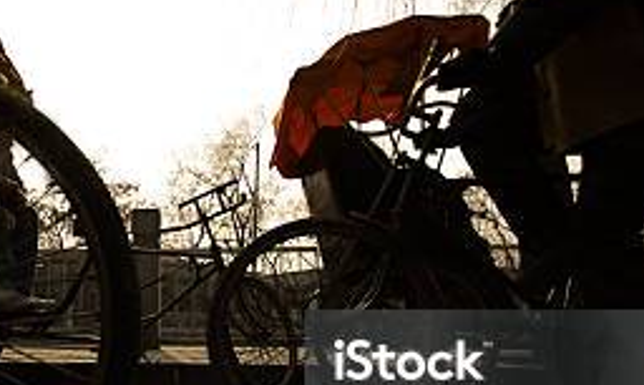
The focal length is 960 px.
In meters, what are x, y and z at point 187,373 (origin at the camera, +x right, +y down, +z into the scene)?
(-0.94, 1.27, 6.60)

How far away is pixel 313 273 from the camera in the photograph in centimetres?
427

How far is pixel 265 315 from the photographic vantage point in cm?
444

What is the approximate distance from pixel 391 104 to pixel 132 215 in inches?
116

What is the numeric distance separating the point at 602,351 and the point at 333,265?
1082 millimetres

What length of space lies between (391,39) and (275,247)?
371 cm

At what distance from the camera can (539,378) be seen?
3810mm

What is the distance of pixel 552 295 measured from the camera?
3906mm

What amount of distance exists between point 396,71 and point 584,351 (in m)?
3.94

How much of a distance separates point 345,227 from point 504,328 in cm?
70

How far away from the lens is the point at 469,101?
12.8ft

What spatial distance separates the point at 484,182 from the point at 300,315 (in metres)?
1.04

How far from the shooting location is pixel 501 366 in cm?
393

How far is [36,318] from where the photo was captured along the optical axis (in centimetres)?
204

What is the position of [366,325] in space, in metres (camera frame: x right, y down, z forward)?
(0.17, 0.55, 4.00)

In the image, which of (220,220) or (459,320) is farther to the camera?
(220,220)

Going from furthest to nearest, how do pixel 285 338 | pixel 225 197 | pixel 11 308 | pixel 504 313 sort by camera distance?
pixel 225 197 → pixel 285 338 → pixel 504 313 → pixel 11 308

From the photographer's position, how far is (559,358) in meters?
3.69

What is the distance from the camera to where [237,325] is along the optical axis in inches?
169

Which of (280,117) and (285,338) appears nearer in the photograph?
(285,338)

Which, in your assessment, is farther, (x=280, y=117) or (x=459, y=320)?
(x=280, y=117)

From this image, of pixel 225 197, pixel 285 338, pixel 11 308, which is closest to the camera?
pixel 11 308

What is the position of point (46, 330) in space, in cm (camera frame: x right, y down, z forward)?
(-64, 32, 217)
